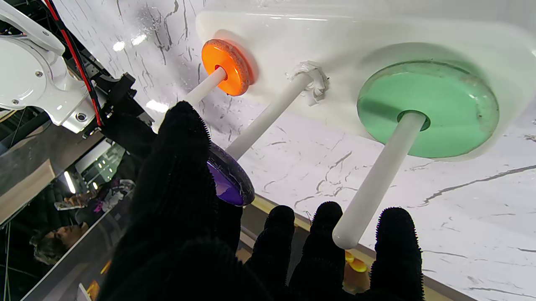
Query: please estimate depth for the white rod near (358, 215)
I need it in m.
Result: 0.093 metres
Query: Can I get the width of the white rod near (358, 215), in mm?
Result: 10 millimetres
